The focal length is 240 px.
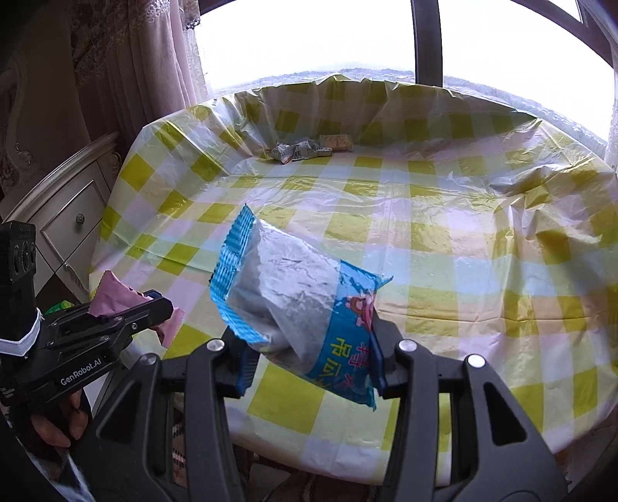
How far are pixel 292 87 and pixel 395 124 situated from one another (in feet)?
0.884

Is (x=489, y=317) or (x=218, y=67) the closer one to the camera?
(x=489, y=317)

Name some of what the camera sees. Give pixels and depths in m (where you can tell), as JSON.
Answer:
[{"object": "pink packet", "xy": [116, 295], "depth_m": 0.127}, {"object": "white drawer cabinet", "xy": [66, 216]}]

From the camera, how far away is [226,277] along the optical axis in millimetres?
92

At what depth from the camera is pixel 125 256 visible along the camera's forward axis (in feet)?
1.062

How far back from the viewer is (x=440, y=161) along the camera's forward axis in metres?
0.427

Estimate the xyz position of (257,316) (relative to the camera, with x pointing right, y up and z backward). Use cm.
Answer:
(-2.1, -2.9, -8.5)

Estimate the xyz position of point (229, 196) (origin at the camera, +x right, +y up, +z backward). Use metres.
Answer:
(-0.156, 0.082, -0.419)

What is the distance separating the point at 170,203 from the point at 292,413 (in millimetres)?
427

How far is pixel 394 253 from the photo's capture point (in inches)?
10.61

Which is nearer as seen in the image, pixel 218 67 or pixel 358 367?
pixel 358 367

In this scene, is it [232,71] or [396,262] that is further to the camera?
[232,71]

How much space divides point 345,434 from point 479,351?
138 millimetres

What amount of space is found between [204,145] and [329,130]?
0.963 ft

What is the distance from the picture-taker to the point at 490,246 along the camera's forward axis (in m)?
0.251

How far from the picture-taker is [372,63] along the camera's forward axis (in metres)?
0.539

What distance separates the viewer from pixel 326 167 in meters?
0.464

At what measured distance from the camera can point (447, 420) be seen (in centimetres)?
12.5
